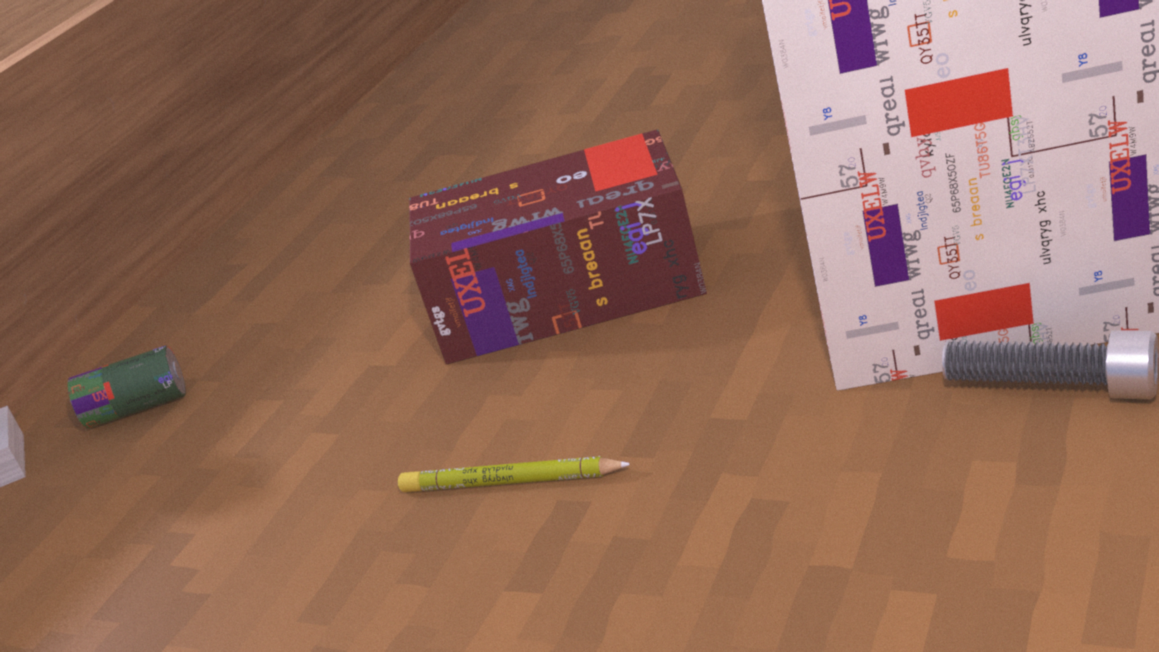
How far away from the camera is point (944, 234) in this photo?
2.176 ft

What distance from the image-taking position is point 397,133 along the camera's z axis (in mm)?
1155

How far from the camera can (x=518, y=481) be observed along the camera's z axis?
0.709m

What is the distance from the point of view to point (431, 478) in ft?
2.362

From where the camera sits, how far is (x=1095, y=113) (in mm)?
629

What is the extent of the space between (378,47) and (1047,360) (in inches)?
34.43

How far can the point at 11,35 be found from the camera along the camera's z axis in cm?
476.3

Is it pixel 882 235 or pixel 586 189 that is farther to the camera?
pixel 586 189

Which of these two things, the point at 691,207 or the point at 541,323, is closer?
the point at 541,323

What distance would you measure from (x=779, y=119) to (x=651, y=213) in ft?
0.797

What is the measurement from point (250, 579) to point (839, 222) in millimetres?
333

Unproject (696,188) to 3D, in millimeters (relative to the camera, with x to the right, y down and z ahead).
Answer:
(77, -91, 940)

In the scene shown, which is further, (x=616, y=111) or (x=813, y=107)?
(x=616, y=111)

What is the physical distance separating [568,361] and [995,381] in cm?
23.5

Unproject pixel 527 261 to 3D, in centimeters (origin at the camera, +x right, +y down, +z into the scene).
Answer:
(-2.9, -3.6, 79.9)

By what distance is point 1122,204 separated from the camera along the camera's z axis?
65.2 centimetres

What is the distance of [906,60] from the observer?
619 mm
